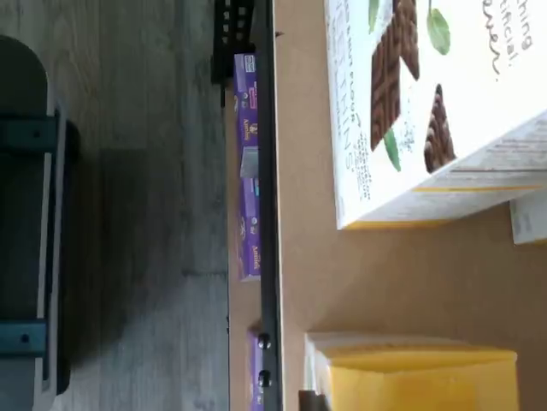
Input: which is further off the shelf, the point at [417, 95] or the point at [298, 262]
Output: Of the point at [417, 95] and the point at [298, 262], the point at [417, 95] is higher.
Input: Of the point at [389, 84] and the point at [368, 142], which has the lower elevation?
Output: Of the point at [389, 84] and the point at [368, 142], the point at [368, 142] is lower.
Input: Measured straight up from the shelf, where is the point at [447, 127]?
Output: Measured up from the shelf, the point at [447, 127] is at 0.128 m.
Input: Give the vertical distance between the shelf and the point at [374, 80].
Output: The point at [374, 80] is 0.079 m above the shelf.
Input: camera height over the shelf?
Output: The lens's height over the shelf is 0.252 m.
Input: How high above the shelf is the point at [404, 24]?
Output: Measured up from the shelf, the point at [404, 24] is at 0.110 m.
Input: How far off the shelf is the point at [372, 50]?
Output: Measured up from the shelf, the point at [372, 50] is at 0.080 m.
